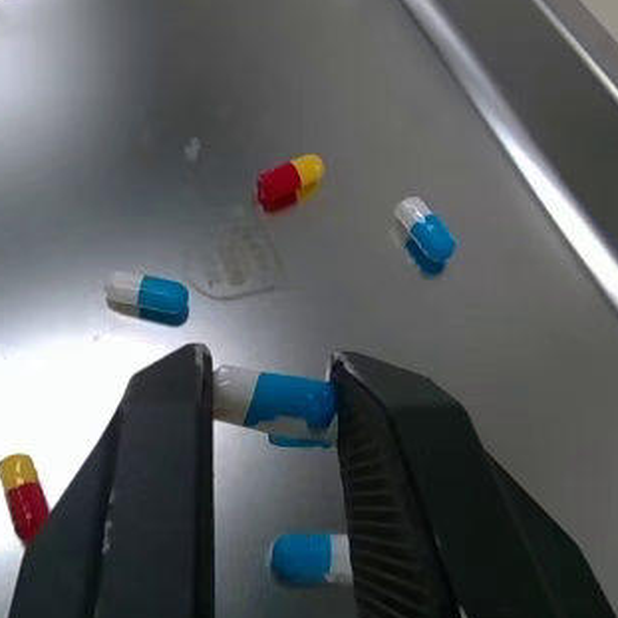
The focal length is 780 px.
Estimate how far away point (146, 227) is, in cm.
20.3
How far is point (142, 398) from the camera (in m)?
0.083
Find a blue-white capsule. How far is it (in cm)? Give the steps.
Position in the image: (424, 227)
Opposite edges: (406, 200), (447, 259)
Size in the image = √((447 − 406)² + (259 − 200)²) = 72 px
Physical size ≈ 1.9 cm
Distance = focal length × physical size ÷ size in the image = 780 × 1.9 ÷ 72 = 20.6 cm
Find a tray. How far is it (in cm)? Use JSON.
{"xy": [36, 58], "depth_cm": 23.4}
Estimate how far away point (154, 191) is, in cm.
21.0
